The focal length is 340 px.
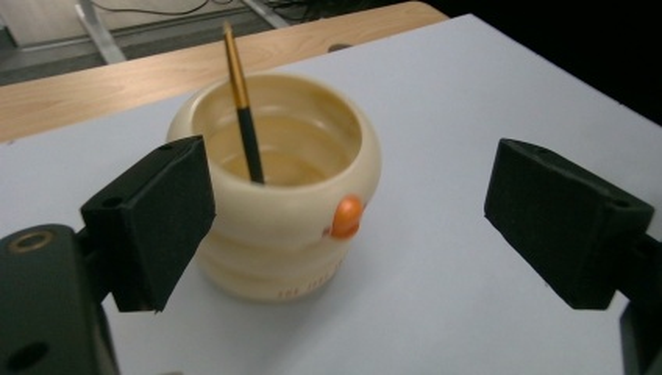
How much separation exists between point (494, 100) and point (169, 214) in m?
0.404

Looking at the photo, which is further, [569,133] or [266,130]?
[569,133]

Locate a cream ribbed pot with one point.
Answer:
(284,183)

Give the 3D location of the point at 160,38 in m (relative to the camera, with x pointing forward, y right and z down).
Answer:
(1.491, -0.758, -0.662)

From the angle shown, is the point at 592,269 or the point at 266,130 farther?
the point at 266,130

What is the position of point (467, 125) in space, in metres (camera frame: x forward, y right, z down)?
(0.354, 0.143, -0.065)

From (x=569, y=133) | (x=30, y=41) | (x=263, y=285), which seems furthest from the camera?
(x=30, y=41)

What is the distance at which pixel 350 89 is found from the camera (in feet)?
1.166

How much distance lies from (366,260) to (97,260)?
18.5 centimetres

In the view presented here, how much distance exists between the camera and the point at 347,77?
1.211 ft

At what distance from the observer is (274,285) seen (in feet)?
0.581

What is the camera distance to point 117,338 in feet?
0.578

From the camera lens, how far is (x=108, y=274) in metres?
0.067

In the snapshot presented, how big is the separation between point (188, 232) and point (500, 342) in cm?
21.1

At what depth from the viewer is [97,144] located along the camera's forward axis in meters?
0.252

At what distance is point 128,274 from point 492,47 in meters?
0.537

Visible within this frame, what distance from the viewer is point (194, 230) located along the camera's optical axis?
8.6cm

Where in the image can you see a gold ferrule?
(241, 100)

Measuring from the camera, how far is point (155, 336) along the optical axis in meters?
0.180
